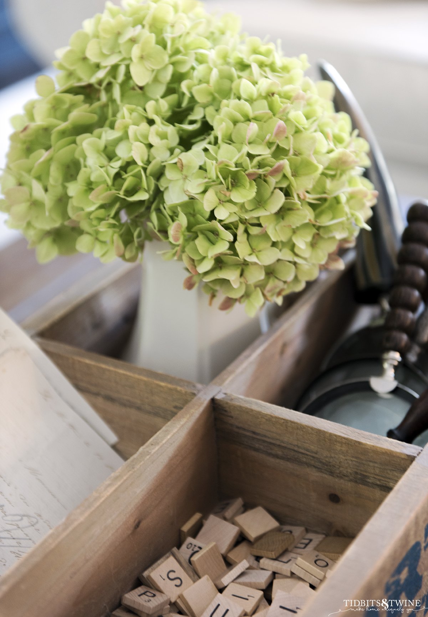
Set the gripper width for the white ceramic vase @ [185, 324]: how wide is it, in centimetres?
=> About 6.5 centimetres, judging by the image.
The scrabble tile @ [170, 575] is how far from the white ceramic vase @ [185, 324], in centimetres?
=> Around 14.7 centimetres.
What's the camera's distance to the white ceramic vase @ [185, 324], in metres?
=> It's 0.507 metres away.
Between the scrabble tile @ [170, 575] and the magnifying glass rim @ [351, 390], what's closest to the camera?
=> Pretty sure it's the scrabble tile.
